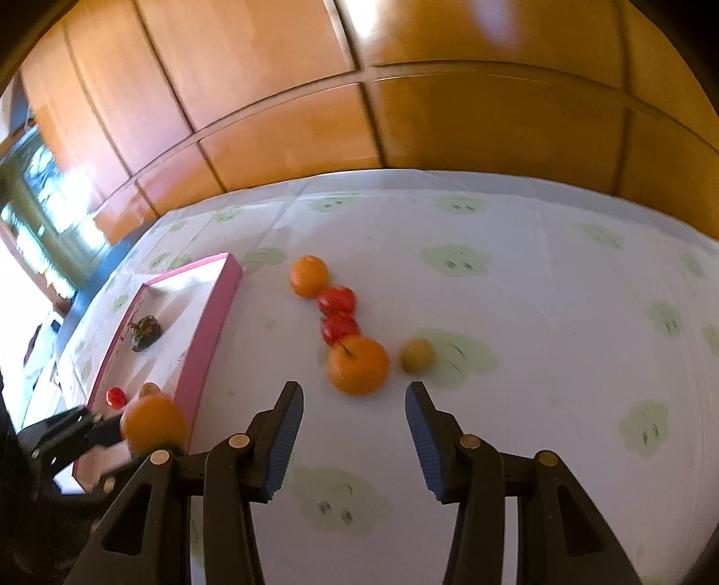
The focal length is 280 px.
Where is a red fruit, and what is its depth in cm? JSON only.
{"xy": [338, 326], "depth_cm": 20.1}
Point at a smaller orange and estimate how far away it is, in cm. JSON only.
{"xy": [308, 275], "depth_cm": 23.4}
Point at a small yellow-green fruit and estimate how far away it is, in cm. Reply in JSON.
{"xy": [418, 356], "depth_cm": 17.5}
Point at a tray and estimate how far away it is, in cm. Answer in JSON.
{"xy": [191, 299], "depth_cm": 30.3}
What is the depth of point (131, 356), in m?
0.28
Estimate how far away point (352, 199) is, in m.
0.34
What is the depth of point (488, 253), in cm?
23.5
